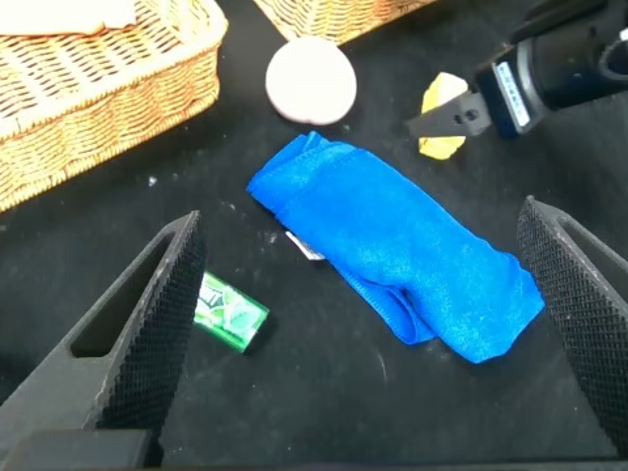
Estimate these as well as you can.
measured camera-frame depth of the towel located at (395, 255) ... 0.262 m
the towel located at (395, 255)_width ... 0.084 m
